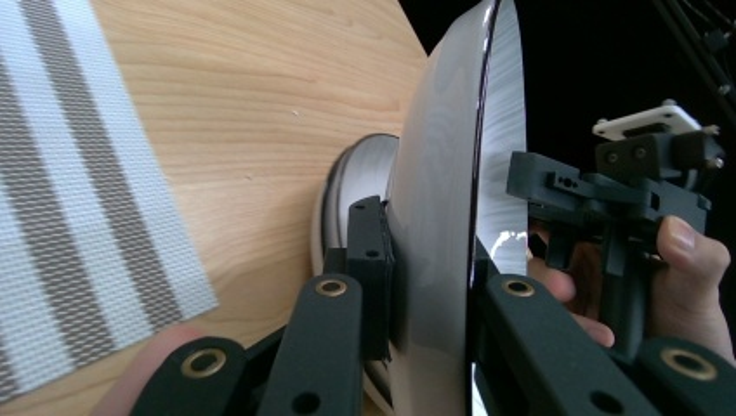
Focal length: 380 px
Query: Find the depth of the point at (363, 217).
A) 2.3 inches B) 4.1 inches
Result: B
Query: Which is further off, the point at (197, 195) or the point at (585, 286)?
A) the point at (197, 195) B) the point at (585, 286)
Result: B
Query: What distance separates the point at (433, 321) from the camera?
A) 3.0 inches B) 0.6 inches C) 1.4 inches D) 0.3 inches
Result: A
Query: Let me know the depth of the point at (101, 91).
A) 4.1 inches B) 5.8 inches C) 11.6 inches D) 8.2 inches
Result: B
Query: For the point at (415, 144) and the point at (549, 200), which is farther from the camera?
A) the point at (549, 200) B) the point at (415, 144)
Result: A
Query: If you measured straight from the point at (363, 217) to the point at (549, 200) with a ruler, what would you get?
A) 9.5 inches B) 5.2 inches
Result: B
Query: Calculate the distance from the point at (101, 91) to the point at (197, 195).
A) 7.2 inches B) 3.9 inches C) 13.3 inches D) 2.1 inches
Result: D
